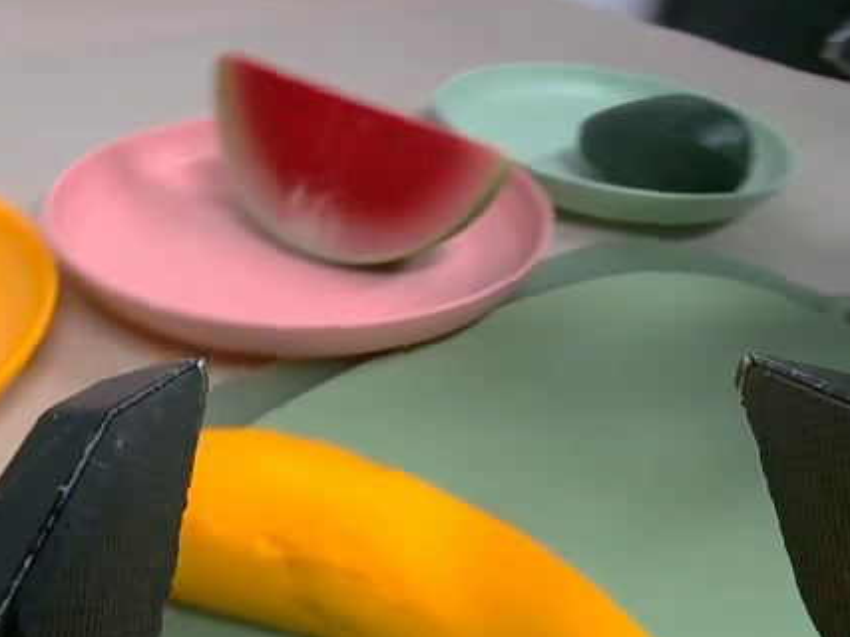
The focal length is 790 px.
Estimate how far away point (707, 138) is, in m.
0.37
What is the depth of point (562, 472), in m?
0.23
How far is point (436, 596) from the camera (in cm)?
15.1
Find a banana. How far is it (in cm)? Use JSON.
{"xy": [309, 540], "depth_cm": 16.1}
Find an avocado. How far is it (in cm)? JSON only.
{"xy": [671, 142], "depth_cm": 37.6}
